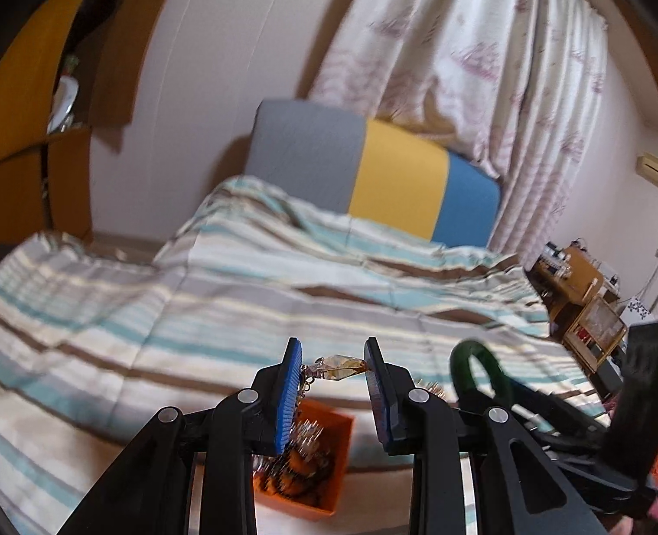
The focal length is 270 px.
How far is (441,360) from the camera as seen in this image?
40.6 cm

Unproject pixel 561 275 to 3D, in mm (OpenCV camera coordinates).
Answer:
(1689, 30, 1394)

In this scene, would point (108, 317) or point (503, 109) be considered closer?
point (108, 317)

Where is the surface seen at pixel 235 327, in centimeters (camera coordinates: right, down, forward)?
(-12.4, 7.9, 33.4)

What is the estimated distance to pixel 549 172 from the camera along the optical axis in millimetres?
1038

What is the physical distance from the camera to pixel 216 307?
35.1 cm

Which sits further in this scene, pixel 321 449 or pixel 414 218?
pixel 414 218

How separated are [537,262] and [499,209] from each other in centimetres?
64.6

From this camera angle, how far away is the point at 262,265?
1.613 ft

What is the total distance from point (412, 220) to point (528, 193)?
2.513 ft

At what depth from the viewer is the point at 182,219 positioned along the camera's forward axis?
1185 millimetres

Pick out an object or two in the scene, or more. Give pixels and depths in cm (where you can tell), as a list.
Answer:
- orange box (328,475): 19.2 cm
- green bangle (463,363)
- amber crystal pendant (340,366): 12.1 cm
- small wooden shelf (584,303)

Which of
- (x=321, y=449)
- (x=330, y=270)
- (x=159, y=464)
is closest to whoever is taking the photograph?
(x=159, y=464)

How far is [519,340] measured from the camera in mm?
491

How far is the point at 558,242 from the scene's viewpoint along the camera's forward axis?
158.3 cm

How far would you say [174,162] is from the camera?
1036mm

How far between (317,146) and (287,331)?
0.689 m

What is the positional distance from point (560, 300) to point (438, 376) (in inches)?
62.33
